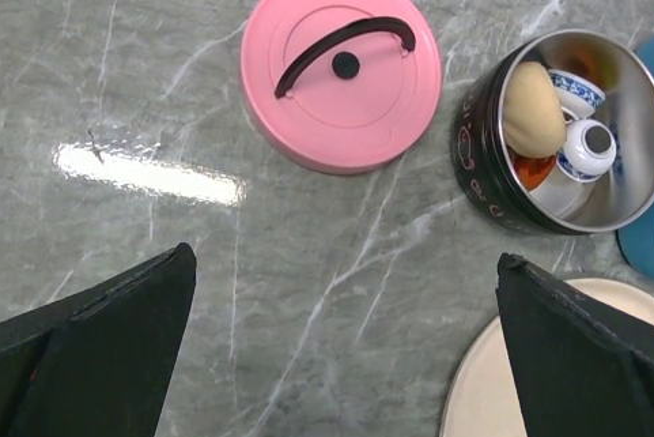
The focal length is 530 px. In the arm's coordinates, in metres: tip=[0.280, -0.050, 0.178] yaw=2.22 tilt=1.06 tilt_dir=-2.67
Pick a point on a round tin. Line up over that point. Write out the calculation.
Round tin: pixel (483, 162)
Going straight down, the gripper lands at: (270, 270)
Gap right in the picture ≈ 0.111 m
Gap up in the picture ≈ 0.062 m
Picture right, in the arm's axes = (cos(yaw), sin(yaw)) = (cos(2.22), sin(2.22)) = (-0.605, 0.797)
Picture up, in the arm's axes = (-sin(yaw), cos(yaw)) = (-0.797, -0.605)
Move = gap right × picture right + gap up × picture up = 0.111 × (-0.605, 0.797) + 0.062 × (-0.797, -0.605) = (-0.117, 0.051) m
Goal = tip + move = (0.280, -0.050) + (-0.117, 0.051) = (0.163, 0.001) m
Length of the move = √((-0.117)² + 0.051²) = 0.128 m
Lined up before the move (within 0.02 m)? 0.128 ≥ 0.02, so no
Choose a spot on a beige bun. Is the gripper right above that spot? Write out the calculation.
Beige bun: pixel (532, 109)
Going straight down, the gripper lands at: (270, 270)
Gap right in the picture ≈ 0.136 m
Gap up in the picture ≈ 0.091 m
Picture right, in the arm's axes = (cos(yaw), sin(yaw)) = (cos(2.22), sin(2.22)) = (-0.605, 0.797)
Picture up, in the arm's axes = (-sin(yaw), cos(yaw)) = (-0.797, -0.605)
Move = gap right × picture right + gap up × picture up = 0.136 × (-0.605, 0.797) + 0.091 × (-0.797, -0.605) = (-0.155, 0.053) m
Goal = tip + move = (0.280, -0.050) + (-0.155, 0.053) = (0.125, 0.003) m
Length of the move = √((-0.155)² + 0.053²) = 0.164 m
Lined up (within 0.02 m)? 0.164 ≥ 0.02, so no
